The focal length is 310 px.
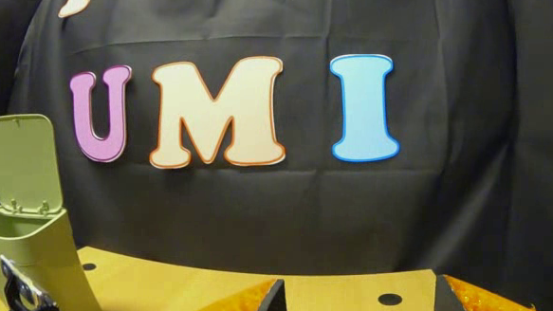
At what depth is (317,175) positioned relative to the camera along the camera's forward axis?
2.582ft

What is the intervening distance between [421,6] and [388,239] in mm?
801

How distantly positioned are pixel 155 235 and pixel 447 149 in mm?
906

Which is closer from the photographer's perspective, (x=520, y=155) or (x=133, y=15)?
(x=520, y=155)

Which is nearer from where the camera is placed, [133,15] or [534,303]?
[534,303]

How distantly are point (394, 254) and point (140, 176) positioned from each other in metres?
0.78

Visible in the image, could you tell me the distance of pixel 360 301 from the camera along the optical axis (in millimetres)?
641

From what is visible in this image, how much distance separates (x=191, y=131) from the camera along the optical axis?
0.82 meters

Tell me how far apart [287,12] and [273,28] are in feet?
0.23

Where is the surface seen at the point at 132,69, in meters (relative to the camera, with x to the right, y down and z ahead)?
(-0.455, -0.278, 0.818)

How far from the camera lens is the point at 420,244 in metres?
0.78

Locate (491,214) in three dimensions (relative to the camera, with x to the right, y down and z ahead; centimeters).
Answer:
(64.5, 22.0, 74.3)

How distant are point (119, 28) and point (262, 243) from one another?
2.855 feet

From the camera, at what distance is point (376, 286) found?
69.8 cm

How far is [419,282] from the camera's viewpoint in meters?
0.69

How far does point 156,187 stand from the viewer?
33.12 inches

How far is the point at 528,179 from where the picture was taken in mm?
646

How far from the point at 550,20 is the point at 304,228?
0.99 metres

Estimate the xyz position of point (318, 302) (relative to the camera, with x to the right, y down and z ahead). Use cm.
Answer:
(7.7, 40.4, 65.1)

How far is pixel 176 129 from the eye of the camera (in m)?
0.82
